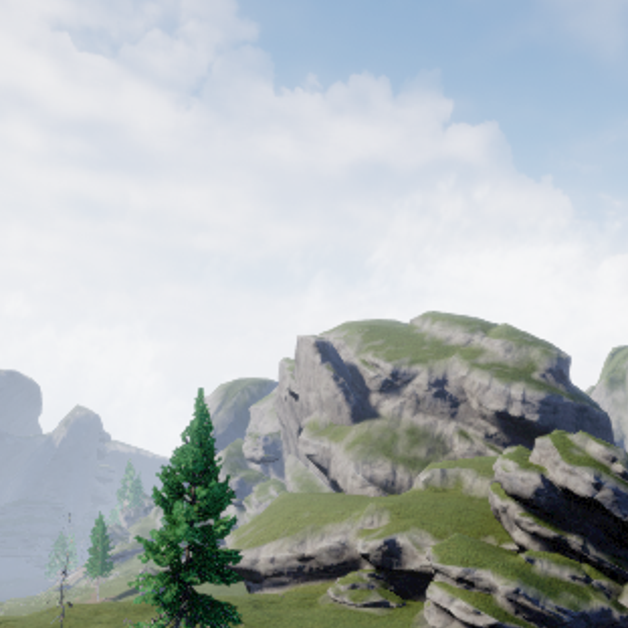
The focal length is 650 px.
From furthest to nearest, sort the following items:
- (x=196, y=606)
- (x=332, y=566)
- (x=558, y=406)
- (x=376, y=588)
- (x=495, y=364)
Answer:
(x=495, y=364) > (x=558, y=406) > (x=332, y=566) > (x=376, y=588) > (x=196, y=606)

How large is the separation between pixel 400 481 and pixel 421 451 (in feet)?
16.2

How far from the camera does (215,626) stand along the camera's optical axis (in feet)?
86.6

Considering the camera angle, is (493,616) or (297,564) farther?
(297,564)

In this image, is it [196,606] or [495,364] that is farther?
[495,364]

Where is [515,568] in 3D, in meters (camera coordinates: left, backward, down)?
(-15.13, -44.37, 19.19)

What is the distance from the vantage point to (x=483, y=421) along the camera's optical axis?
75012mm

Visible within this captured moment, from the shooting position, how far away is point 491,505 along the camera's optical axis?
5276cm

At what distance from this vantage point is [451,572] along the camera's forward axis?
44.9 meters

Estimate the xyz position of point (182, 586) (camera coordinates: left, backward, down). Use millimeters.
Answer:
(5748, -27286, 12154)

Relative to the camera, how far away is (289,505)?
66286 mm

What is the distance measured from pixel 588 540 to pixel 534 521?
445 cm

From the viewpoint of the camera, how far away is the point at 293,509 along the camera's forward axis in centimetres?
6368

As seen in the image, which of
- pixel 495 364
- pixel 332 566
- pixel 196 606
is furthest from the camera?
pixel 495 364

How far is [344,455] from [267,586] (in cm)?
2078

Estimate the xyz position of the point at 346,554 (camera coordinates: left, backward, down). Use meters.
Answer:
(-2.99, -56.25, 22.40)

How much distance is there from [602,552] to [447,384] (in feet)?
110

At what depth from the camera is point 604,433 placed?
72210 millimetres

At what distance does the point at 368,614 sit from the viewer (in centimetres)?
4688

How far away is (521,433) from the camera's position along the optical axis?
2834 inches

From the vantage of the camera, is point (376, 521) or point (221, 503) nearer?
point (221, 503)

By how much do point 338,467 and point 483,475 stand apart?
19915 mm

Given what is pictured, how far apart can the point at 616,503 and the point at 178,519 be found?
3396 cm
